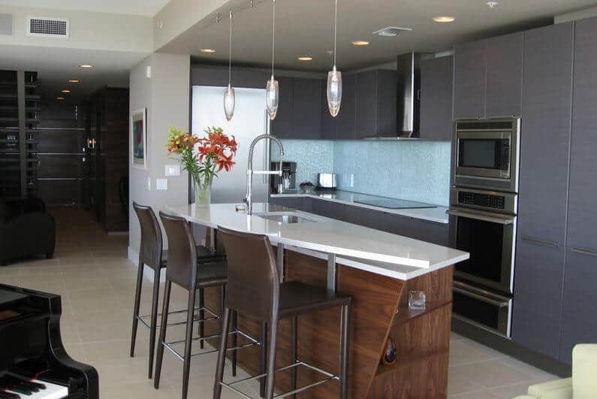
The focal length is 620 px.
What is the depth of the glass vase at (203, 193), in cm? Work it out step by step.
Opposite edges: (202, 184), (202, 205)
True span ~ 17.7 cm
Span in pixels = 205 - 184 = 21 px
Distance = focal length * true span / span in pixels = 620 * 17.7 / 21 = 522.6 cm
